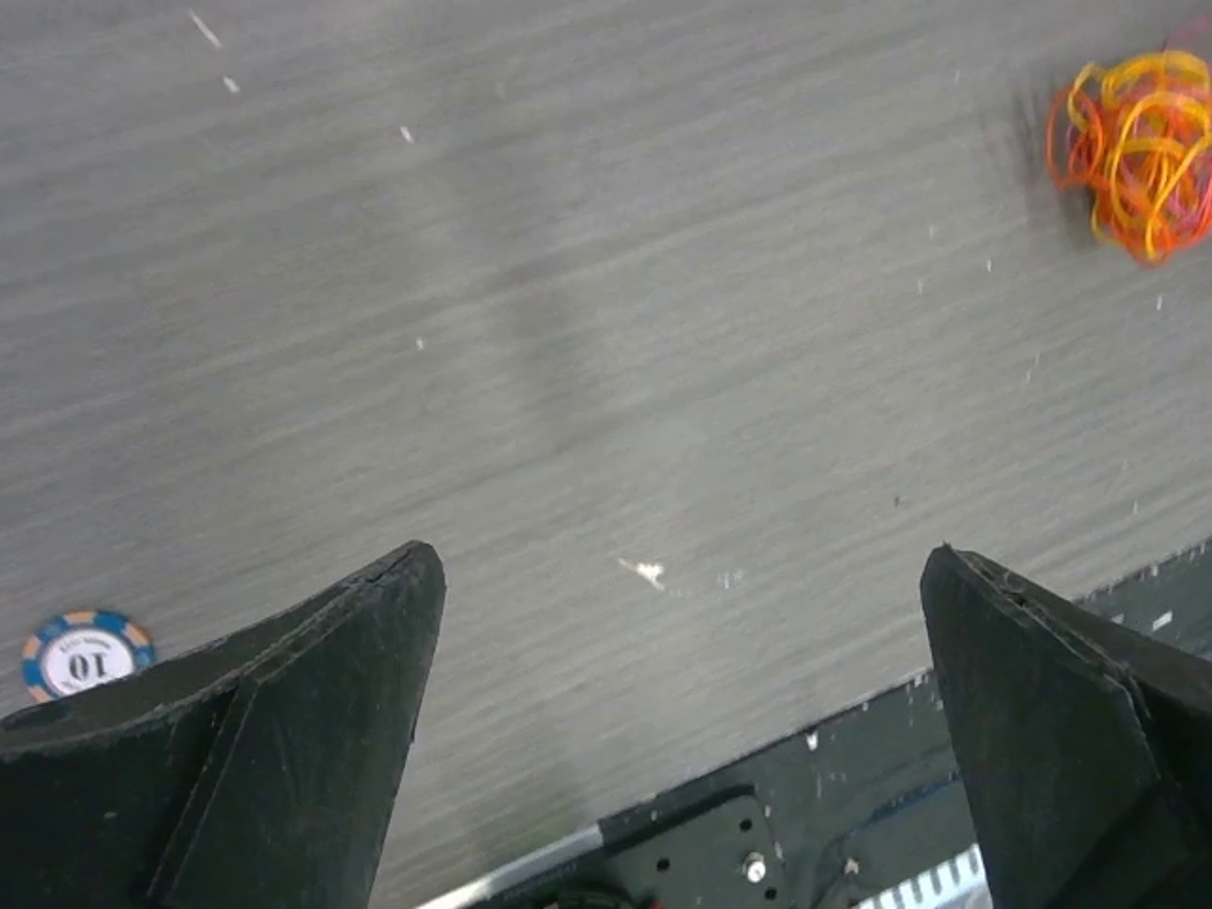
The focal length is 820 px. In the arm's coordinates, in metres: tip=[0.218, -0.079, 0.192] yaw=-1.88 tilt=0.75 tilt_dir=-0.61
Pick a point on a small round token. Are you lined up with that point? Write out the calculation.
Small round token: pixel (88, 648)
Spot straight below the gripper: (579, 430)
Error right in the picture ≈ -0.176 m
Error up in the picture ≈ -0.071 m
Picture right, in the arm's axes = (cos(yaw), sin(yaw)) = (cos(-1.88), sin(-1.88)) = (-0.304, -0.953)
Picture up, in the arm's axes = (-sin(yaw), cos(yaw)) = (0.953, -0.304)
Move = error right × picture right + error up × picture up = -0.176 × (-0.304, -0.953) + (-0.071) × (0.953, -0.304) = (-0.014, 0.189) m
Goal = tip + move = (0.218, -0.079) + (-0.014, 0.189) = (0.204, 0.110) m
Length of the move = √((-0.014)² + 0.189²) = 0.190 m
Lined up (within 0.02 m)? 0.190 ≥ 0.02, so no
